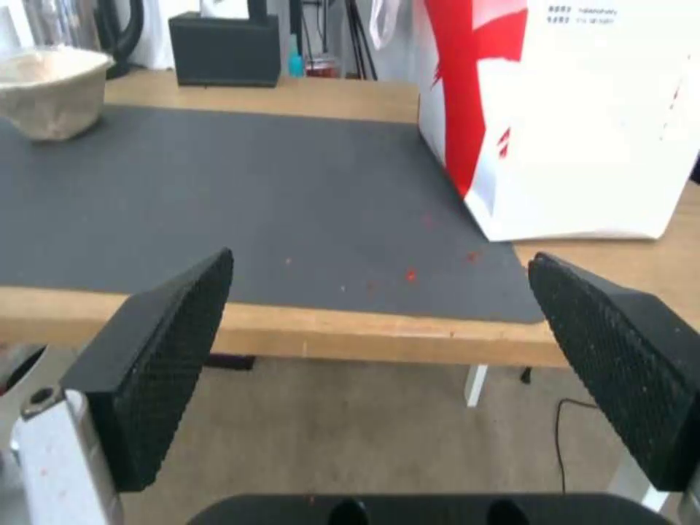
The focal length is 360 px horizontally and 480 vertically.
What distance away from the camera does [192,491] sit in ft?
3.17

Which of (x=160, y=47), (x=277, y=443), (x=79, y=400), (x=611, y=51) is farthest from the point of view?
(x=277, y=443)

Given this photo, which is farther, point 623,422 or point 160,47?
point 160,47

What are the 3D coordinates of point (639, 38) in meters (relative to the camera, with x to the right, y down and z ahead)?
(0.227, -0.134, 0.275)

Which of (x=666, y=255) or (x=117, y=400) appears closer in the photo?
(x=117, y=400)

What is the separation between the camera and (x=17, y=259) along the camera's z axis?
294mm

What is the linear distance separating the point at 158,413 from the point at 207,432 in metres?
1.16

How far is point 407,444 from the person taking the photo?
1120 mm

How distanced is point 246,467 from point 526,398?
100.0 cm

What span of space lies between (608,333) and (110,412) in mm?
110

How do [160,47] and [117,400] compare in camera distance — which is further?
[160,47]

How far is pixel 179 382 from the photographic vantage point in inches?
3.35

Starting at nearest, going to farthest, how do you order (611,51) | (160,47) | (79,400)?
(79,400) → (611,51) → (160,47)

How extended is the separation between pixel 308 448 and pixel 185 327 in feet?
3.55

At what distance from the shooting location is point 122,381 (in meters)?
0.07

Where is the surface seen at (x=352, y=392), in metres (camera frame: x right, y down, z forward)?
(-0.001, 0.346, 1.239)

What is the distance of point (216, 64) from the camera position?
0.67 meters

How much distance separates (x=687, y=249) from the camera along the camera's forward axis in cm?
36.3

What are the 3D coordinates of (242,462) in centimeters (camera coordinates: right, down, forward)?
(-32.7, 44.6, 103.1)

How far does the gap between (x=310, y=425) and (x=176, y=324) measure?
1.12m

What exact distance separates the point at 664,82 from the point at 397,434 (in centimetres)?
101.2

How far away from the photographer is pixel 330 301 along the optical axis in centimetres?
27.3

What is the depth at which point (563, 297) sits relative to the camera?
101 mm
